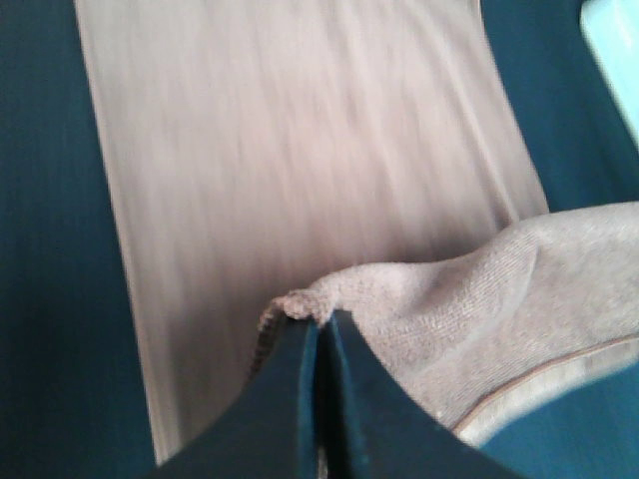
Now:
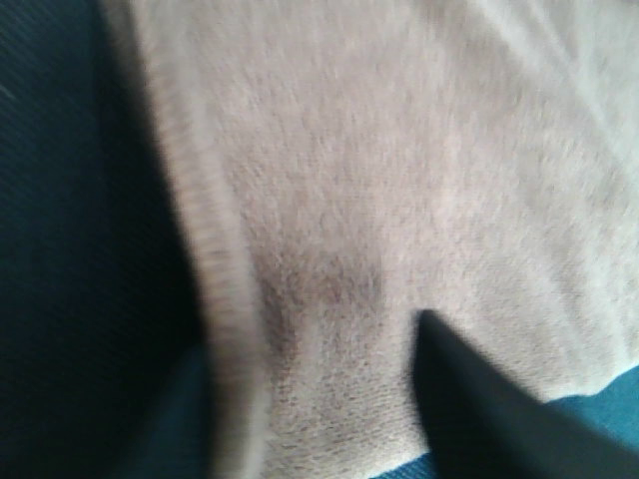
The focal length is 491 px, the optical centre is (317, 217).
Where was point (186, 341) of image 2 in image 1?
on the gripper
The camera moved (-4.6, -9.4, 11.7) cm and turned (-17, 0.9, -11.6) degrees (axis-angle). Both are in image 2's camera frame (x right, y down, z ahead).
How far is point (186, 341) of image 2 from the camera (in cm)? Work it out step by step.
In image 1: it moves with the camera, so can't triangulate
Depth ~ 9.9 cm
